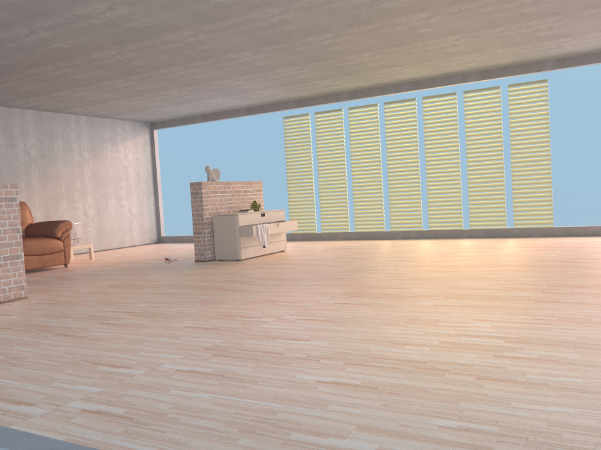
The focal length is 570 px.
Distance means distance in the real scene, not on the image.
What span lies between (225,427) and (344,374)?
68 cm

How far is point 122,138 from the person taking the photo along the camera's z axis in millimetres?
11060

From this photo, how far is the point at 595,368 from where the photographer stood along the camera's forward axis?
234cm

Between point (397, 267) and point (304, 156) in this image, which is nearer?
point (397, 267)

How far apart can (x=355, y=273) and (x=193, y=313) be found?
1998 mm

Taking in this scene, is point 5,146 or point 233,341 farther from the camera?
point 5,146

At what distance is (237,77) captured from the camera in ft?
25.6

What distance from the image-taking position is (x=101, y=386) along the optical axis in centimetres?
252

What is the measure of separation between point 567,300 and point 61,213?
851 cm

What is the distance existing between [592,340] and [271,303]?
2.22 m

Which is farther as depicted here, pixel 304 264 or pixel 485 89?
pixel 485 89

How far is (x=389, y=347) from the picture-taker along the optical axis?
9.35 ft

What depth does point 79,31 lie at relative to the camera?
5.41 meters

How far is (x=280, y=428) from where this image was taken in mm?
1940

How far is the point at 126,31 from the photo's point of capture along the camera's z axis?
5.48m

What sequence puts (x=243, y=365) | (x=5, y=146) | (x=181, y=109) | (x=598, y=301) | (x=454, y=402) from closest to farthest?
(x=454, y=402), (x=243, y=365), (x=598, y=301), (x=5, y=146), (x=181, y=109)

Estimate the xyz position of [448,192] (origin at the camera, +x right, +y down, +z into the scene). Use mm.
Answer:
(2280, -499, 8741)

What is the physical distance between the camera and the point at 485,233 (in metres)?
8.48

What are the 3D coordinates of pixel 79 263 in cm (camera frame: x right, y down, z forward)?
(-325, 56, 845)

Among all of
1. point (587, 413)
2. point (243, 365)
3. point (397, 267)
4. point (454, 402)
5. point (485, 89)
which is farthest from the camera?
point (485, 89)

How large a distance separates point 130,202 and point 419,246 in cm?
604

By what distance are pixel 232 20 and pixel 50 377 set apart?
3.75m

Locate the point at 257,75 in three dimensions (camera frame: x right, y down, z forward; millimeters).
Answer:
(-592, -2043, 7793)
